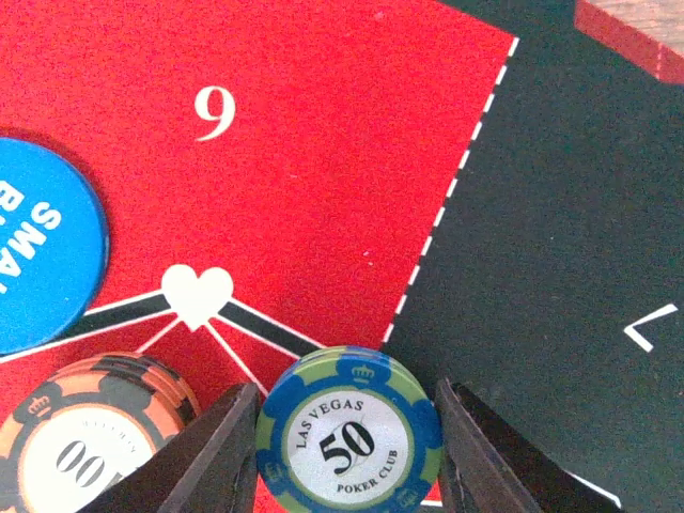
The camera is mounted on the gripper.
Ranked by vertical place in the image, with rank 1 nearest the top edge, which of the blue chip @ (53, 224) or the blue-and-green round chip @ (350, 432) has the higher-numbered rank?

the blue-and-green round chip

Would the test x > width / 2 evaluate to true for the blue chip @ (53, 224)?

no

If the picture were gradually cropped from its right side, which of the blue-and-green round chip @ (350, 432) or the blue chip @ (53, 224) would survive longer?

the blue chip

